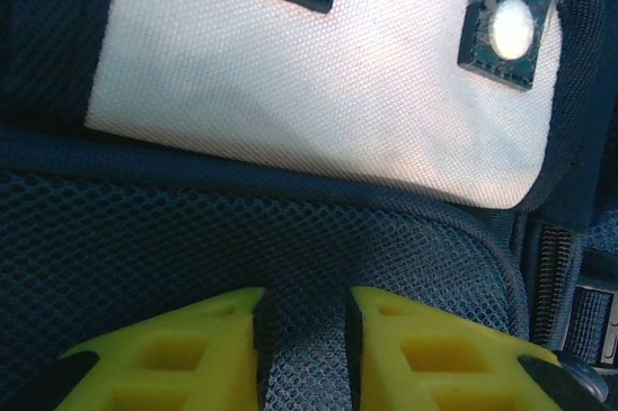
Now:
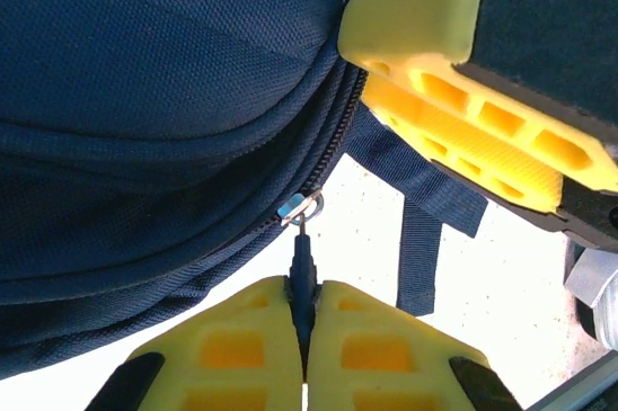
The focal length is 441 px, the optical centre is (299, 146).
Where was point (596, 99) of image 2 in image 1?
out of view
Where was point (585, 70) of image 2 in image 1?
out of view
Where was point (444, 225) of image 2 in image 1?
out of view
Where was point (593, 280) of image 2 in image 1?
out of view
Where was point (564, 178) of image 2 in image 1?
out of view
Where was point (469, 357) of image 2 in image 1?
on the gripper
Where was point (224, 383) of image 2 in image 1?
on the gripper
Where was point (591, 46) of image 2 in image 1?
out of view
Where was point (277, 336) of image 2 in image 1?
on the gripper
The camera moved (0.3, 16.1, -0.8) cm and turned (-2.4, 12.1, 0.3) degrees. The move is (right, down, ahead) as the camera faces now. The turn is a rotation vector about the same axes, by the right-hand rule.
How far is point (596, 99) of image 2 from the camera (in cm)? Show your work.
Match in image 1: out of view, so can't triangulate
Estimated depth ≈ 6.3 cm
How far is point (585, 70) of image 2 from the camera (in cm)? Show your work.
Match in image 1: out of view, so can't triangulate
Estimated depth ≈ 6.4 cm
